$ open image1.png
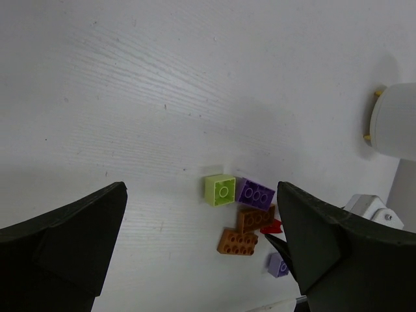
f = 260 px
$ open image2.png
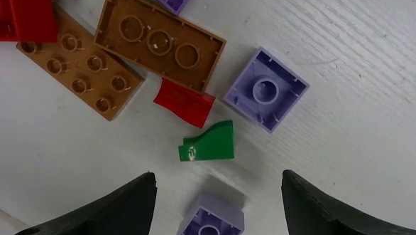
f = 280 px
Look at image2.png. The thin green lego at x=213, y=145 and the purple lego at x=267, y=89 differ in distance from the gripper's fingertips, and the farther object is the purple lego.
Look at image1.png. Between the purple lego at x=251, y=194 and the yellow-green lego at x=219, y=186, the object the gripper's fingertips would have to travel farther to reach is the purple lego.
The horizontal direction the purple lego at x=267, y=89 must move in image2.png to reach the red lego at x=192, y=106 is left.
